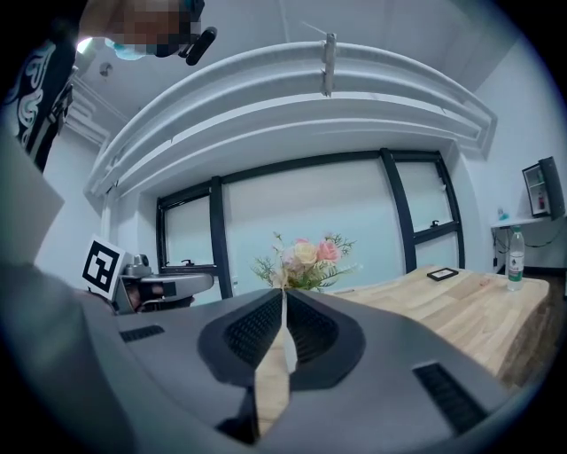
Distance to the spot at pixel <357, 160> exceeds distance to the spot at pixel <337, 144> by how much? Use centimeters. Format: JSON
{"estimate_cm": 15.2}
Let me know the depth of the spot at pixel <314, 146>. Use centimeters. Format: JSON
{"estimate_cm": 101.0}
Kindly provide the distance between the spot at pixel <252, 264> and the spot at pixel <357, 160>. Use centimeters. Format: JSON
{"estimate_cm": 141.4}
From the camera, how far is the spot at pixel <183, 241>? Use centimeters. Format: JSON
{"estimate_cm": 125.4}
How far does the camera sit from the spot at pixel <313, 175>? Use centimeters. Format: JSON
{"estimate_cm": 117.7}
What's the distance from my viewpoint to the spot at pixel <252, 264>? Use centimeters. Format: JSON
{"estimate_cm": 115.9}
